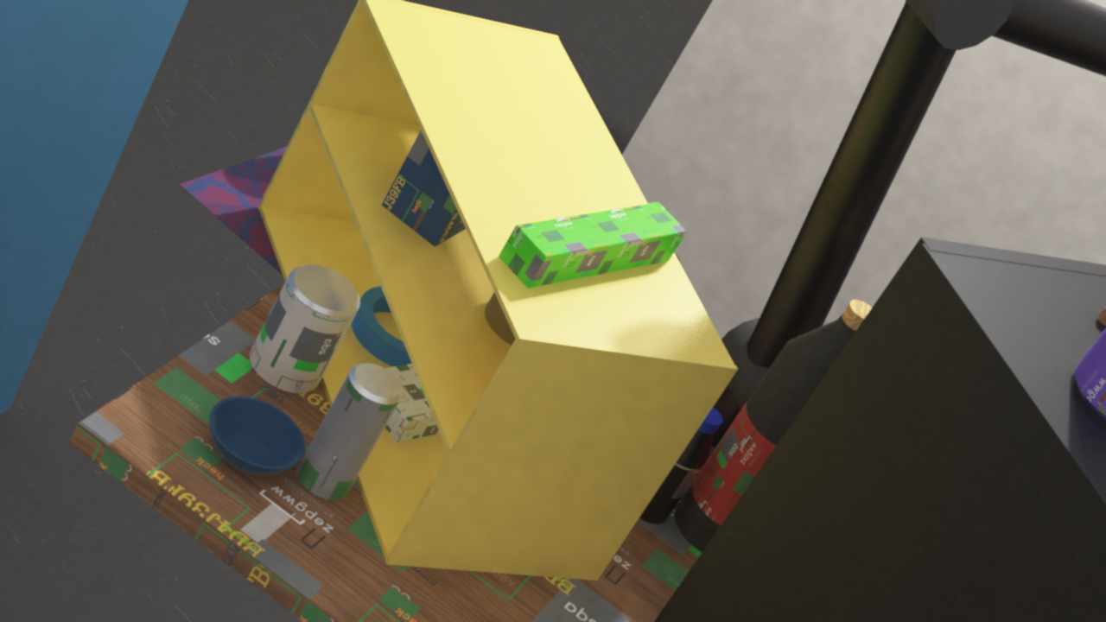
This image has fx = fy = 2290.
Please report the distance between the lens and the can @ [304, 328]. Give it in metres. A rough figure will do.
About 2.2 metres
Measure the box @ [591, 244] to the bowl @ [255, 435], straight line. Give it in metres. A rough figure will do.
About 0.4 metres
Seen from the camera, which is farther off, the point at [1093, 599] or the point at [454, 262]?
The point at [454, 262]
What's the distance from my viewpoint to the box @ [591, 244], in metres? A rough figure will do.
About 2.0 metres
